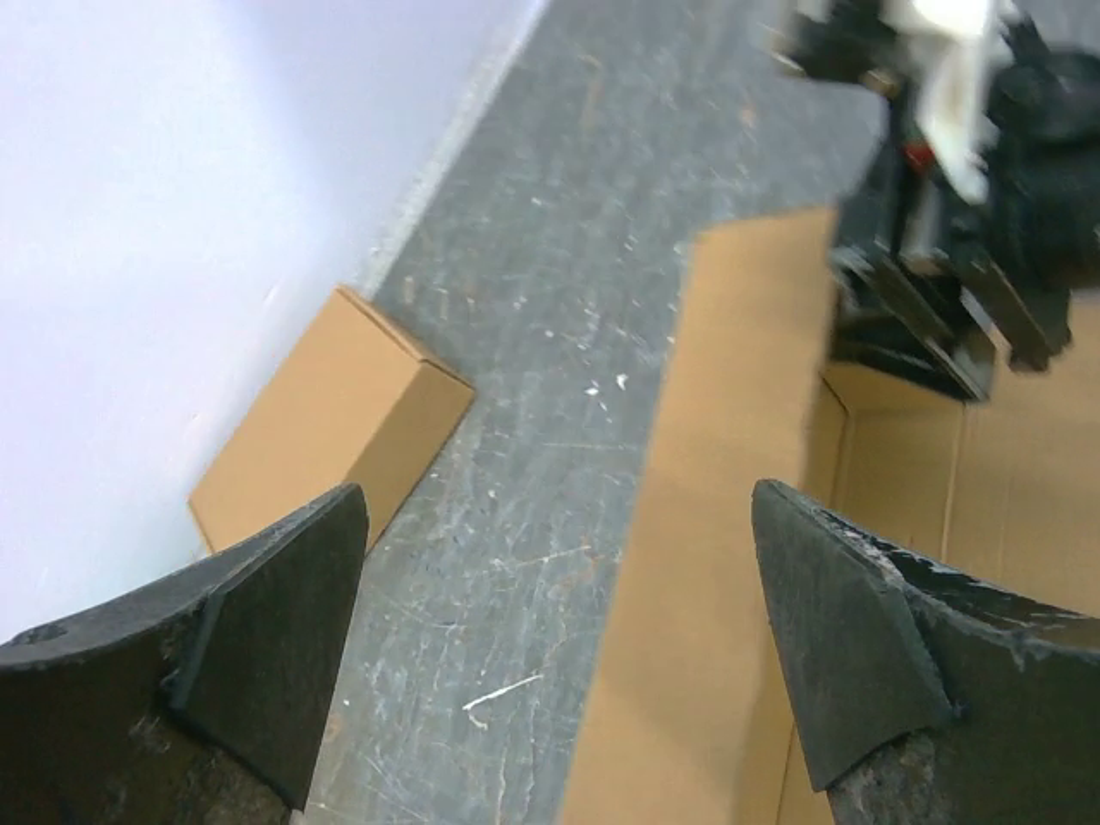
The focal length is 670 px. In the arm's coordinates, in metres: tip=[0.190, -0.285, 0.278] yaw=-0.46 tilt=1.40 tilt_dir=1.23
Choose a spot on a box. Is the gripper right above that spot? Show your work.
Box: at (361, 404)
Where the gripper would land: (710, 580)
Offset right in the image: about -0.322 m
Offset up in the image: about 0.211 m
Image right, in the arm's axes = (cos(yaw), sin(yaw)) = (cos(-0.46), sin(-0.46)) = (0.896, -0.444)
Image up, in the arm's axes = (-sin(yaw), cos(yaw)) = (0.444, 0.896)
Move = offset right * image right + offset up * image up = -0.322 * (0.896, -0.444) + 0.211 * (0.444, 0.896) = (-0.195, 0.332) m
Goal = tip + move = (0.190, -0.285) + (-0.195, 0.332) = (-0.005, 0.047) m
Distance to move = sqrt((-0.195)^2 + 0.332^2) = 0.385 m
Lined up (within 0.02 m)? 0.385 >= 0.02, so no
